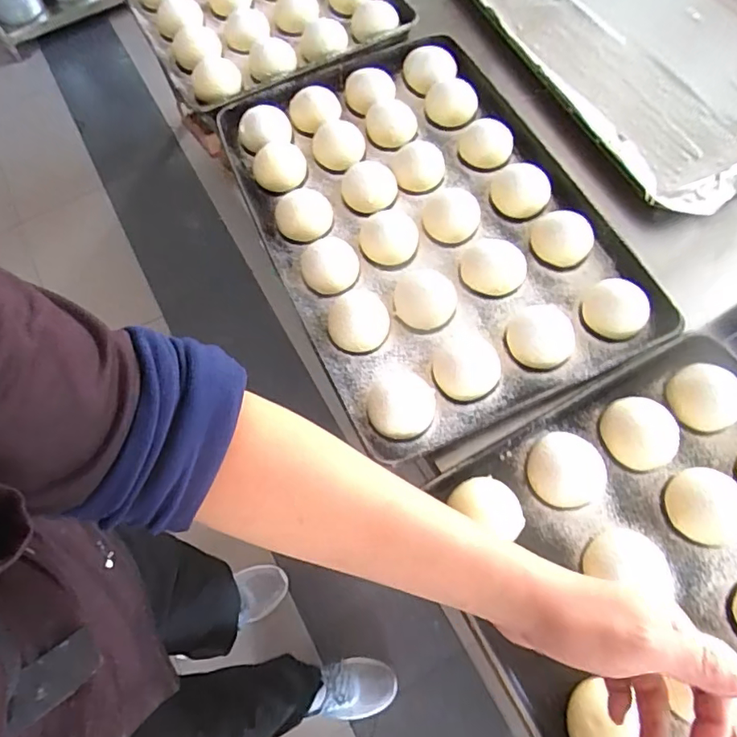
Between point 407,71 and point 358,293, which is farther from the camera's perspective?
point 407,71

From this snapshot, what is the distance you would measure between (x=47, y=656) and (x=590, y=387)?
0.537 meters

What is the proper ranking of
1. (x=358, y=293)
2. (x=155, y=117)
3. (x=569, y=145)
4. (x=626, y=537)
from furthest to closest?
1. (x=155, y=117)
2. (x=569, y=145)
3. (x=358, y=293)
4. (x=626, y=537)

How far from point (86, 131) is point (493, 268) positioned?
6.288ft

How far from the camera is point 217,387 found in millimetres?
313

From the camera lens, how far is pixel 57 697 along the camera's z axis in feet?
1.073

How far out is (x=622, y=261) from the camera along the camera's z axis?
658 millimetres

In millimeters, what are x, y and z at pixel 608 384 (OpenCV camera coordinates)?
(268, 18, 580)

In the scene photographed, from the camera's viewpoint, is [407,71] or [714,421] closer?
[714,421]

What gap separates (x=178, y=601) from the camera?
69.0 cm

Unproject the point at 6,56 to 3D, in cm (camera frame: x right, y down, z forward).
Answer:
(-139.9, -120.3, 200.6)

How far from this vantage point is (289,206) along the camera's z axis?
0.687 meters

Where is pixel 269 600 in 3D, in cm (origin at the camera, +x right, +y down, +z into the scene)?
(-23.6, 55.1, 123.3)

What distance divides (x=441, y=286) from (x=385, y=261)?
8.9 centimetres

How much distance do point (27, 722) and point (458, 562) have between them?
0.274 m

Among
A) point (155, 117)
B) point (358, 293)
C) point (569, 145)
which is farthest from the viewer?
point (155, 117)

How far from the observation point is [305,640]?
47.07 inches

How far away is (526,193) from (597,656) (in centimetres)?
56.4

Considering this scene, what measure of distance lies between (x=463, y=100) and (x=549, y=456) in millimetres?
548

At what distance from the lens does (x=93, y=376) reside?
25.7 centimetres

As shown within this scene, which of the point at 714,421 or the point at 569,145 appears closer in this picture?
the point at 714,421

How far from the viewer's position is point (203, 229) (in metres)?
1.780

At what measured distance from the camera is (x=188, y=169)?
1738 millimetres
